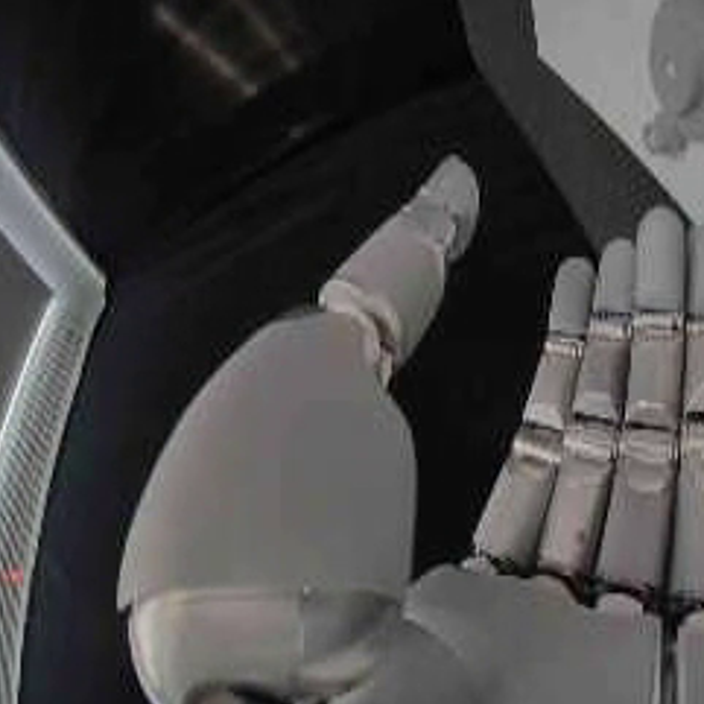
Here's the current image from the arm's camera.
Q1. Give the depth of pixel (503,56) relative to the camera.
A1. The camera's distance to pixel (503,56) comes out to 0.501 metres.

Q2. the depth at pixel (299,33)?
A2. Pixel (299,33) sits 1.132 metres from the camera.

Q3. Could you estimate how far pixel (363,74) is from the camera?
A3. Pixel (363,74) has a depth from the camera of 1.266 metres.

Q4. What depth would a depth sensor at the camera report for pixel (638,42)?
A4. Relative to the camera, pixel (638,42) sits at a depth of 0.169 metres.

